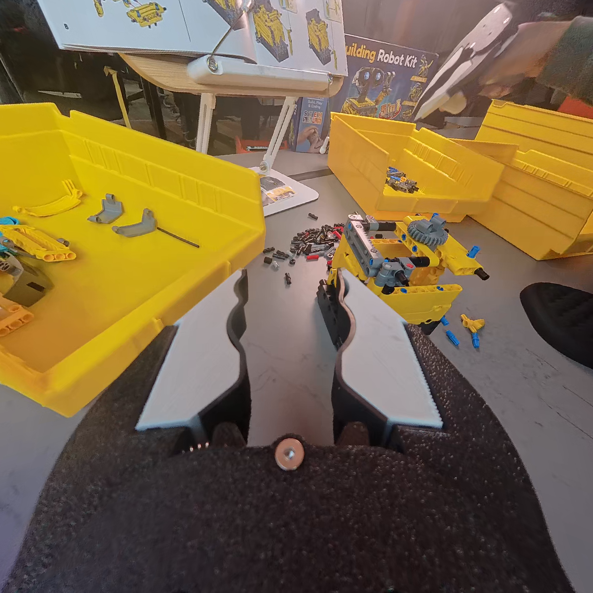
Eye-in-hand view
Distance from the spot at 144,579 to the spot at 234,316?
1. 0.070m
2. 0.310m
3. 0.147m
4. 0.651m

1

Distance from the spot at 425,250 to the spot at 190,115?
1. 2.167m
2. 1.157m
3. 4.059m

1

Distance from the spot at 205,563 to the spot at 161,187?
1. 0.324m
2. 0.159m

1

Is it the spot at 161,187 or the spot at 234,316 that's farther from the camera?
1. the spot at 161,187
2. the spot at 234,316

1

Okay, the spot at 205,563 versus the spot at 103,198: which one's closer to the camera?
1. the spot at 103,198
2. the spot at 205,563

2

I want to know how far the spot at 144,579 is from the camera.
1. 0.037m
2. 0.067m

1

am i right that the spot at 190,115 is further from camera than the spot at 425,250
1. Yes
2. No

1

